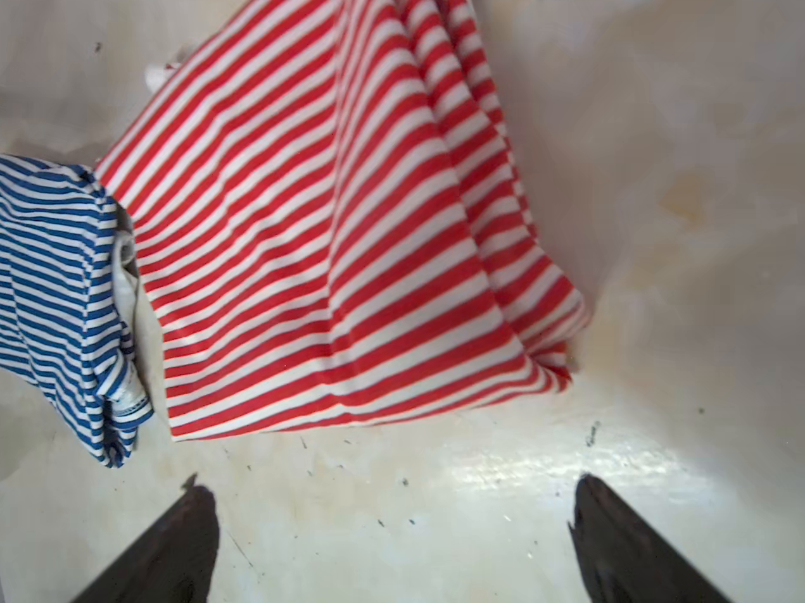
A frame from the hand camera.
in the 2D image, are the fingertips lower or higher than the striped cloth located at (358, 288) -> lower
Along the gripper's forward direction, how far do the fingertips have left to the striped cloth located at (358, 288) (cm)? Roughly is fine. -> 6
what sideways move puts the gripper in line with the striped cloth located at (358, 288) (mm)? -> 10 to the left
